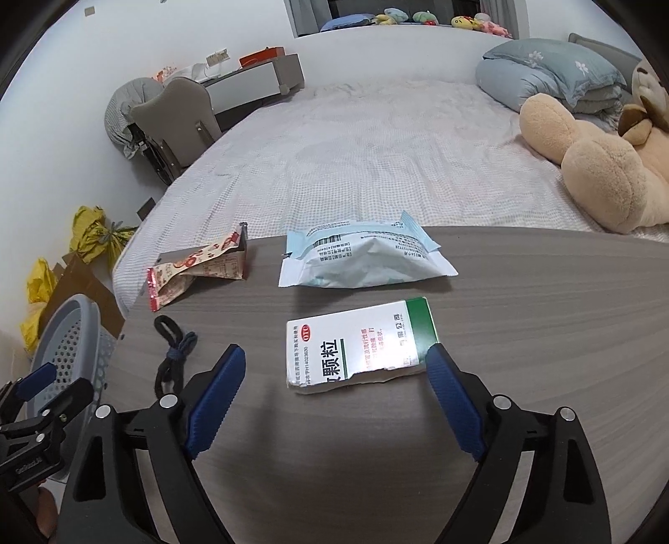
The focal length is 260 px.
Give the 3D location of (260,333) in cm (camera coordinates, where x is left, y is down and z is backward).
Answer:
(5.4, 3.4, -17.5)

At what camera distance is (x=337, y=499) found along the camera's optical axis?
0.102 metres

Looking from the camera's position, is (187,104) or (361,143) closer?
(361,143)

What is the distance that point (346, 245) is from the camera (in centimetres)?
15.5

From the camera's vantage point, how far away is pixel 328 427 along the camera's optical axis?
0.129 meters

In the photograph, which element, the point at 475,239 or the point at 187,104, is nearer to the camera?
the point at 475,239

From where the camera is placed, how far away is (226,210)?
47.0 cm

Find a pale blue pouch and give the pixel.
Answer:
(364, 262)

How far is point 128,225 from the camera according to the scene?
115.3 centimetres

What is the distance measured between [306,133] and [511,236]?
0.673m

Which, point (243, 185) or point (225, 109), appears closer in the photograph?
point (243, 185)

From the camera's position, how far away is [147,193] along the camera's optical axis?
1270 millimetres

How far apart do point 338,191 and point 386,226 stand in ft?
0.948

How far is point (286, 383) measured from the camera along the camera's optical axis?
0.491ft

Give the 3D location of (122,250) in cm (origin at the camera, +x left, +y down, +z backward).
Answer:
(110.6, -18.4, -98.1)

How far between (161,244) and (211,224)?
0.137m

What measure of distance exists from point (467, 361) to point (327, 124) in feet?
2.585

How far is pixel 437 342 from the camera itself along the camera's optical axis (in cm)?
11.9

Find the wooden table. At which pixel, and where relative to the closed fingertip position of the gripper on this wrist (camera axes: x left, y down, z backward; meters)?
[523,335], offset (-0.122, -0.004, -0.005)

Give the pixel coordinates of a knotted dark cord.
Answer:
(174, 356)

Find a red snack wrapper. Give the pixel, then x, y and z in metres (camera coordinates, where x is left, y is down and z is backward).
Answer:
(197,270), at (0.116, -0.013, -0.193)
